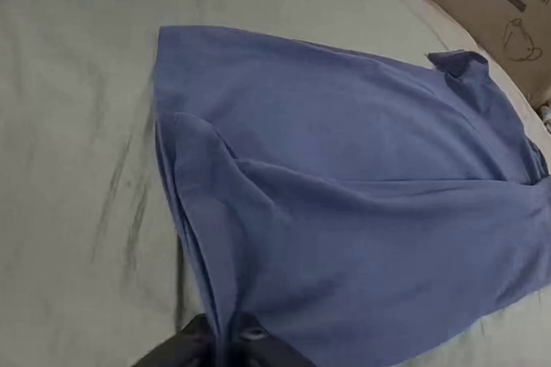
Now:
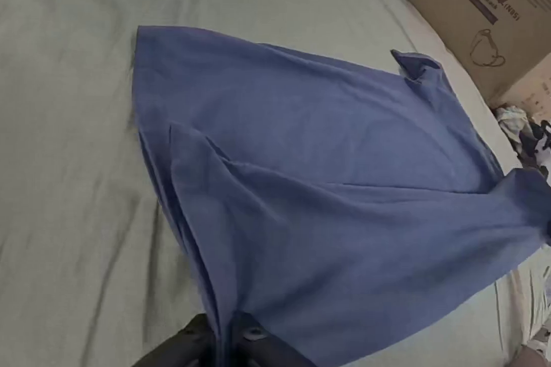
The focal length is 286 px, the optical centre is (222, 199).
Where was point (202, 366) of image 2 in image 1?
on the gripper
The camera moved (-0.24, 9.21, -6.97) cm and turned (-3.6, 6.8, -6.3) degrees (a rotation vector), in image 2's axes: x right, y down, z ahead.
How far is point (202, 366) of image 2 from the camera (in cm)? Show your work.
In image 1: it moves with the camera, so can't triangulate
Depth ≈ 7.8 cm
